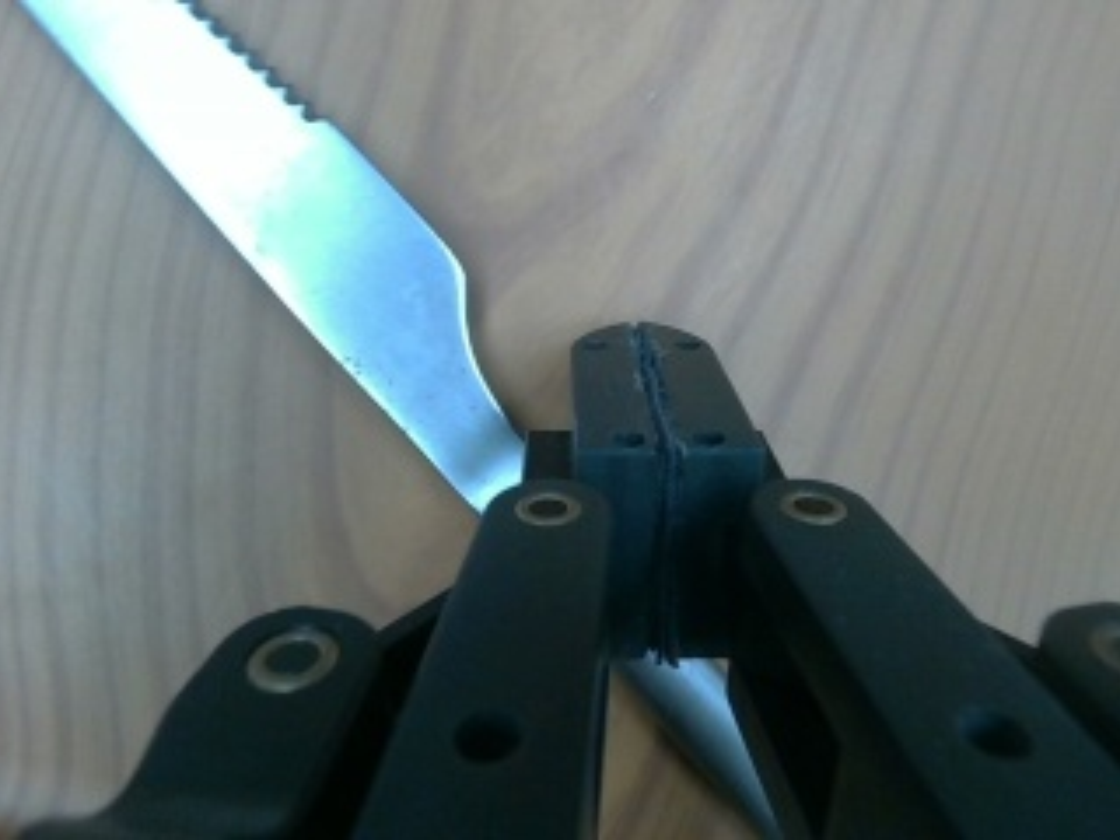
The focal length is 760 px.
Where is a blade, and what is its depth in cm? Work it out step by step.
Location: (288, 190)
Opposite edges: (250, 259), (363, 159)
Size in pixels = √((363 - 250)² + (259 - 159)²) = 151 px
Real size ≈ 2.1 cm
Distance = focal length × real size / size in pixels = 760 × 2.1 / 151 = 10.6 cm
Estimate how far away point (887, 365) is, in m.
0.11
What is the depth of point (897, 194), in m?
0.11
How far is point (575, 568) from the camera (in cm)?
6.7
